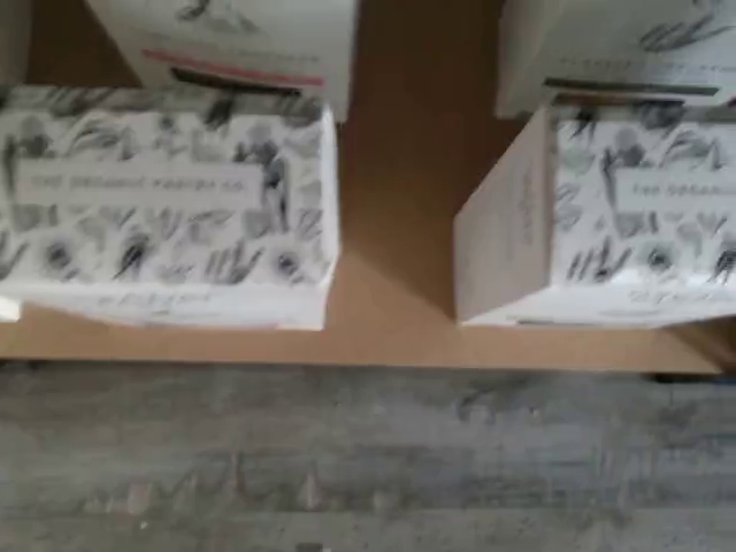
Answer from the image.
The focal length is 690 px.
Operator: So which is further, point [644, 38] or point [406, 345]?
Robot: point [406, 345]
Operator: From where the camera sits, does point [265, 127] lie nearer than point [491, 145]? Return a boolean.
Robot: true
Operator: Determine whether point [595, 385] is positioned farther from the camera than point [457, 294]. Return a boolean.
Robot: true
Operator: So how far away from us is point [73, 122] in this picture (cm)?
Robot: 22.3
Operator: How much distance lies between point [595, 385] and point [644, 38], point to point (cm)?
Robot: 24.8
